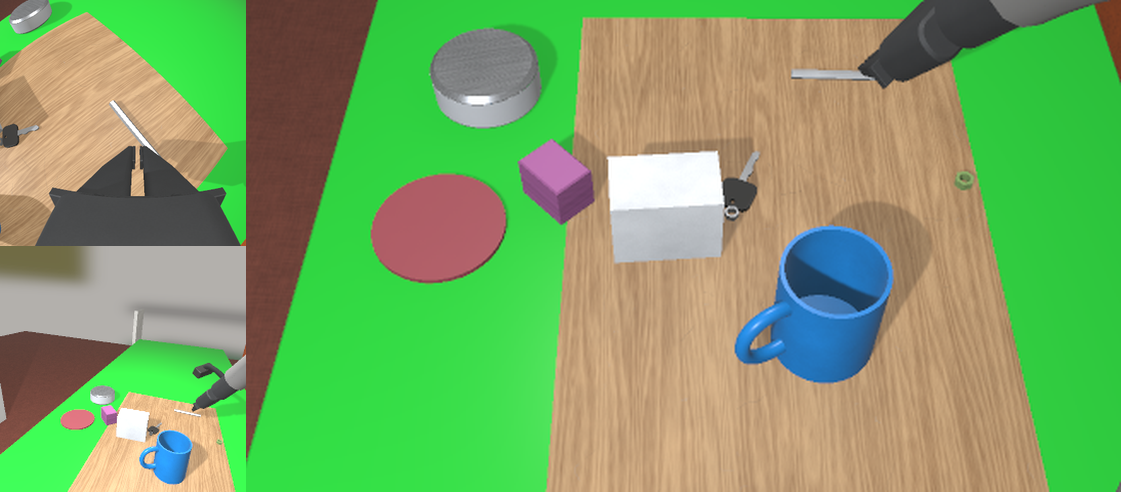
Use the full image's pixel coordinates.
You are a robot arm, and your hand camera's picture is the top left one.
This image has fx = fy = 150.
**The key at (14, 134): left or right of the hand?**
left

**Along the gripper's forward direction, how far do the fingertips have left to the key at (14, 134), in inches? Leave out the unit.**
0.4

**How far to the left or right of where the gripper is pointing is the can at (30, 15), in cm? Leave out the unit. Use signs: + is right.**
-17.7

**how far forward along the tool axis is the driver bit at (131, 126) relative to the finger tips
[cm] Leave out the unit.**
3.0

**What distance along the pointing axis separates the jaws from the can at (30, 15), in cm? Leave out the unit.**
9.0

